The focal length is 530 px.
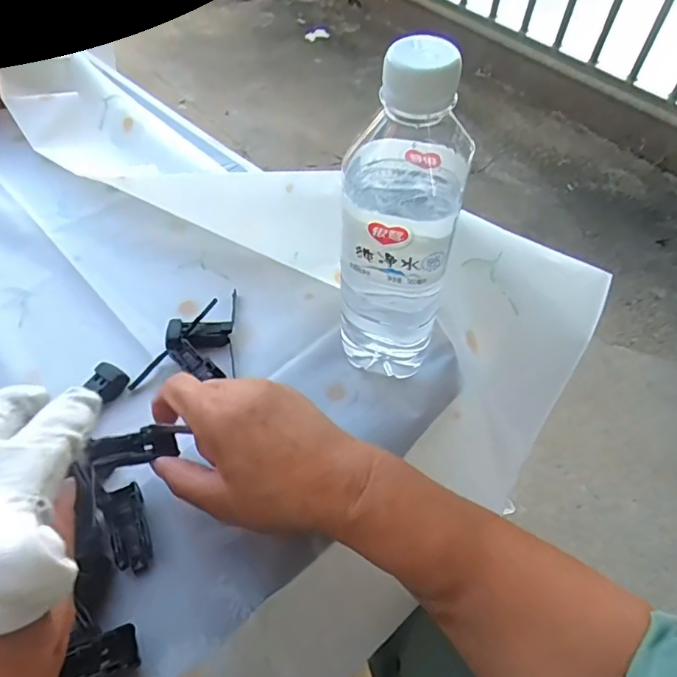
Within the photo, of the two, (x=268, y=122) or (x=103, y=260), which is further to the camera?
(x=268, y=122)

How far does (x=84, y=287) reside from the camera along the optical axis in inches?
16.40

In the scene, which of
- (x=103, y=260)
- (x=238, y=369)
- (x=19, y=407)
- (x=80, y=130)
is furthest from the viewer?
(x=80, y=130)

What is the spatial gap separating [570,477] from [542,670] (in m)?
0.696

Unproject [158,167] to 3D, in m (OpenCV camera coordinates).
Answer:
(-0.170, -0.161, 0.501)

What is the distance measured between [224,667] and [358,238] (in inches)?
9.20

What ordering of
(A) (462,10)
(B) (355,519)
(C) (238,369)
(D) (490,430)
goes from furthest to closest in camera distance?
1. (A) (462,10)
2. (C) (238,369)
3. (D) (490,430)
4. (B) (355,519)

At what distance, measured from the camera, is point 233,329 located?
1.316 ft

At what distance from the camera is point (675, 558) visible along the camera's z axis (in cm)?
82.1

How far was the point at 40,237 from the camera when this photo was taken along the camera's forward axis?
1.466ft

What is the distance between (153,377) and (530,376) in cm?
25.0

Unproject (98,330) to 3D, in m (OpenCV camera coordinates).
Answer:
(-0.179, -0.006, 0.396)

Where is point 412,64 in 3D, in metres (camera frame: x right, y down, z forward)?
(0.030, -0.111, 0.216)

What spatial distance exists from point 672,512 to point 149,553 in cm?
87.7

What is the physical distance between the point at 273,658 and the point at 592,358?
0.895m

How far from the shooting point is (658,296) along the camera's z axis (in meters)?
1.185

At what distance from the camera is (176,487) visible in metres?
0.287

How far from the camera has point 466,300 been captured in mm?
321

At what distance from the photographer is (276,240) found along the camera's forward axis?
1.446 ft

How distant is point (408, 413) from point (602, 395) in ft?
2.444

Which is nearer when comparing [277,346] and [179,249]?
[277,346]

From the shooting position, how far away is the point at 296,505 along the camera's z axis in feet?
0.862

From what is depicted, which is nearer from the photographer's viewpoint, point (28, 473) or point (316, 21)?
point (28, 473)
